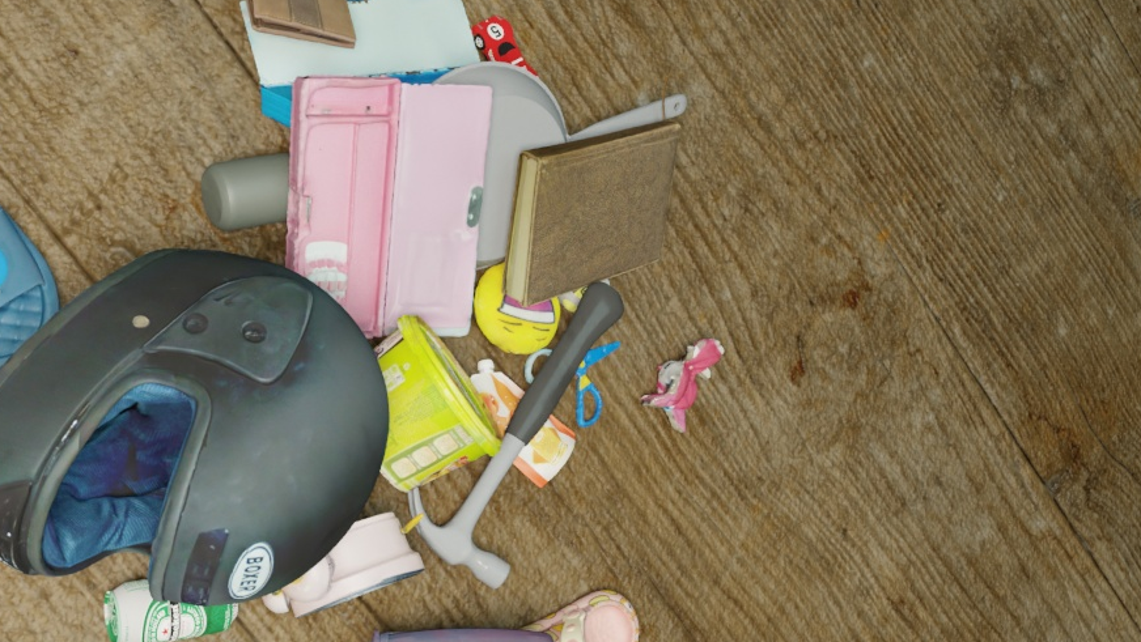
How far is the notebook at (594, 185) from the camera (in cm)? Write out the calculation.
Opposite edges: (685, 97), (507, 295)
Actual span ≈ 25.5 cm
Apparent span = √((685 - 507)² + (295 - 97)²) = 266 px
Focal length ≈ 1200 px
Depth = focal length × actual span / apparent span = 1200 × 25.5 / 266 = 115.0 cm
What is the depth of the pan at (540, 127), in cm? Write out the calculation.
Opposite edges: (477, 265), (686, 99)
Actual span ≈ 25.5 cm
Apparent span = √((686 - 477)² + (265 - 99)²) = 267 px
Depth = focal length × actual span / apparent span = 1200 × 25.5 / 267 = 114.6 cm
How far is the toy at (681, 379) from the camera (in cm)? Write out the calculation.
Opposite edges: (715, 339), (672, 427)
Actual span ≈ 10.3 cm
Apparent span = √((715 - 672)² + (427 - 339)²) = 98 px
Depth = focal length × actual span / apparent span = 1200 × 10.3 / 98 = 126.1 cm
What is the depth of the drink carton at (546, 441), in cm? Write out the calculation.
Opposite edges: (470, 376), (568, 461)
Actual span ≈ 12.5 cm
Apparent span = √((568 - 470)² + (461 - 376)²) = 130 px
Depth = focal length × actual span / apparent span = 1200 × 12.5 / 130 = 115.4 cm
